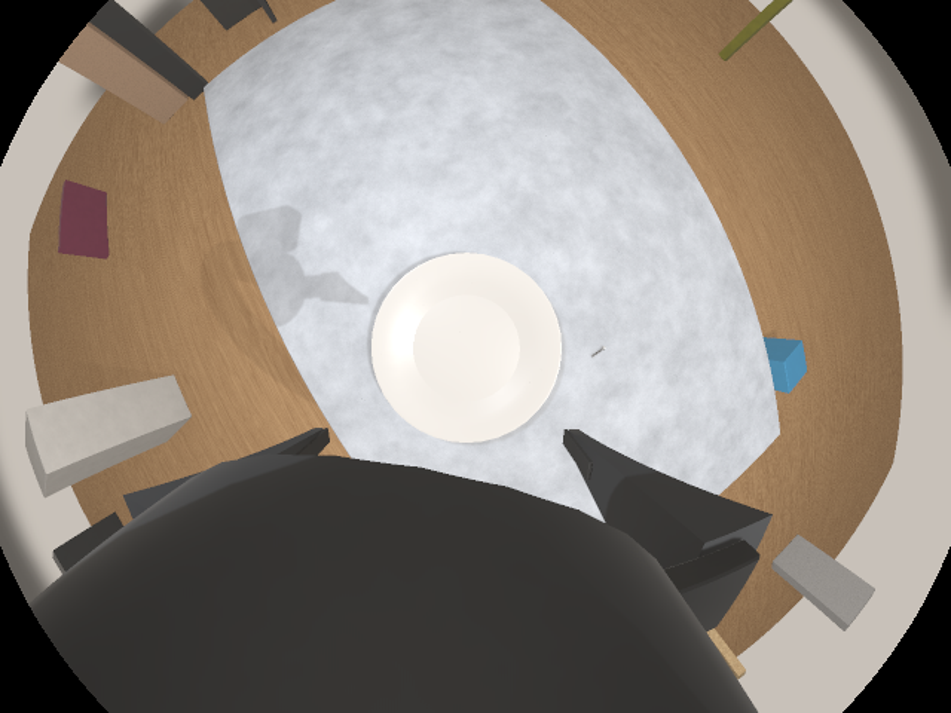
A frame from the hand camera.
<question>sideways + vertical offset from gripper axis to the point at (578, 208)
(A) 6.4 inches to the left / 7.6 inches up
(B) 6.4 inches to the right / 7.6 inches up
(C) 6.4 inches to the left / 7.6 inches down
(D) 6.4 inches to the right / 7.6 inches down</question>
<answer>(B)</answer>
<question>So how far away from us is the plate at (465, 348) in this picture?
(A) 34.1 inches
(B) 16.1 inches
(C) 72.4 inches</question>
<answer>(B)</answer>
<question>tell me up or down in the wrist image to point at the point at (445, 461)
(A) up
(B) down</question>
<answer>(B)</answer>
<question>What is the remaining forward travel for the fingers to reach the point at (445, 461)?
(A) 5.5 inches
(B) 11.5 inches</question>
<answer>(B)</answer>
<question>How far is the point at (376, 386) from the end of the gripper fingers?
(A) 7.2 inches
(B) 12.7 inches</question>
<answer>(B)</answer>
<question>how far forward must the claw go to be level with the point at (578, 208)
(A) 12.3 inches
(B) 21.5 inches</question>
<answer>(A)</answer>
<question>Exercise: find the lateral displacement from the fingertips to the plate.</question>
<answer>0.2 inches to the right</answer>
